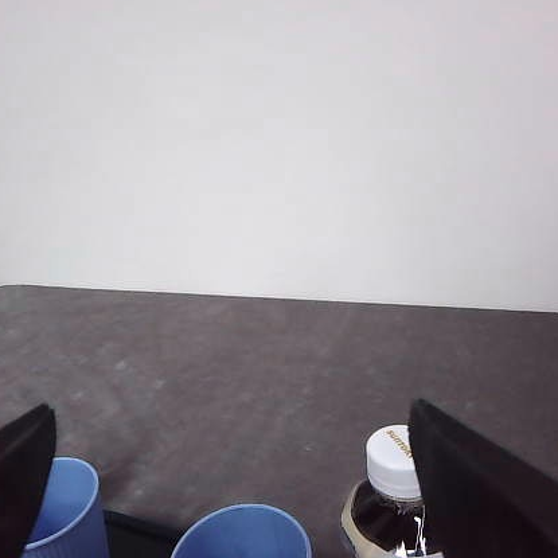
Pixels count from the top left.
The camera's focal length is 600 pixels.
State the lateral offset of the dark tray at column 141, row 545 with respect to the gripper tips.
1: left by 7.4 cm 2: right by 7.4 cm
1: left by 7.4 cm
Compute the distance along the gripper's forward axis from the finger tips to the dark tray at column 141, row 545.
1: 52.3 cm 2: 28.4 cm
2: 28.4 cm
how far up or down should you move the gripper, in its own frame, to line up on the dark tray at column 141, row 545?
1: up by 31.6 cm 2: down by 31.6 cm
2: down by 31.6 cm
